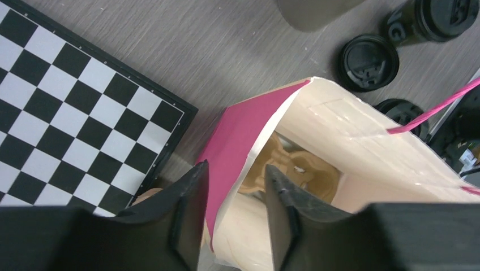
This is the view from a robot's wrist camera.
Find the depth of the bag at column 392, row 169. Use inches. The bag at column 392, row 169 sits about 10.0 in away.
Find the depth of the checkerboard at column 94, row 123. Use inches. The checkerboard at column 94, row 123 sits about 13.2 in away.
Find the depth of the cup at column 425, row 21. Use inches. The cup at column 425, row 21 sits about 13.2 in away.
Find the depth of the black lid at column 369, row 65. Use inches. The black lid at column 369, row 65 sits about 15.8 in away.
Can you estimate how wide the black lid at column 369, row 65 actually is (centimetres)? Something like 9.9 cm.
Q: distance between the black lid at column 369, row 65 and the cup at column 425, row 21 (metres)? My estimate is 0.090 m.
